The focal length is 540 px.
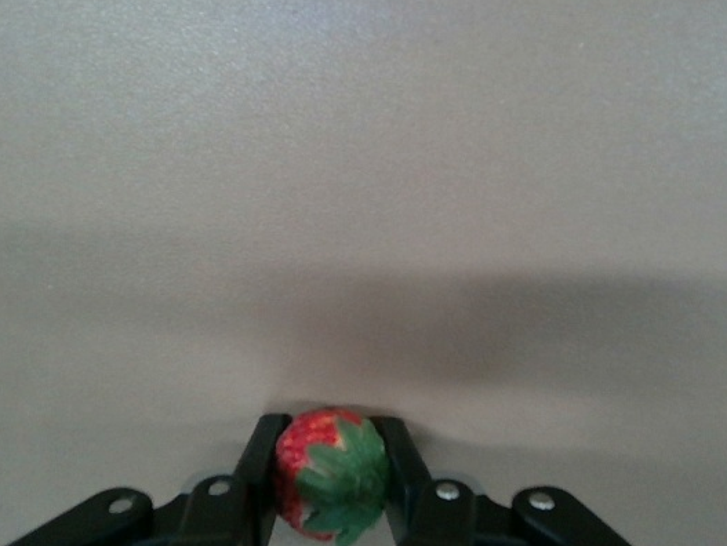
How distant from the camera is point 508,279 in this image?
0.142 m

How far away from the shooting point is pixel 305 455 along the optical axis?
0.439 ft

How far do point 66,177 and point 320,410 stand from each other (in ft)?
0.308

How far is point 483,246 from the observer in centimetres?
14.1

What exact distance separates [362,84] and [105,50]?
69mm

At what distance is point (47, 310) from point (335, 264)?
0.274 feet

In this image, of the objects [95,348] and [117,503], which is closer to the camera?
[117,503]

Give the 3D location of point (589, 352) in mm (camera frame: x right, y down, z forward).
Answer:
(61, 21, 143)

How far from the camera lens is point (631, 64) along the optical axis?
0.130m

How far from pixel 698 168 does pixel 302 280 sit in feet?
0.351

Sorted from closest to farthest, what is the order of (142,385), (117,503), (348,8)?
1. (117,503)
2. (348,8)
3. (142,385)

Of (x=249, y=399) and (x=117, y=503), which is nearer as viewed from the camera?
(x=117, y=503)

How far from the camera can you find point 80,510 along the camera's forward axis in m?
0.113

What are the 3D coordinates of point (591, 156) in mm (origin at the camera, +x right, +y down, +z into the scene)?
(59, -30, 135)

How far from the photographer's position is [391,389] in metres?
0.149

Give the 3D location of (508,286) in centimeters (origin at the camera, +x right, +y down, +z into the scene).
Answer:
(3.9, 0.3, 14.2)

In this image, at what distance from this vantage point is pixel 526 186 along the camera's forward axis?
0.450 ft

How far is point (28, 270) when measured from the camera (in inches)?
5.93

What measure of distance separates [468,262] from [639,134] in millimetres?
54

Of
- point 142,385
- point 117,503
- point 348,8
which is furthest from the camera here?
point 142,385

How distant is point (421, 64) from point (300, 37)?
0.032 meters

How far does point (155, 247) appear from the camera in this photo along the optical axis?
0.147 metres
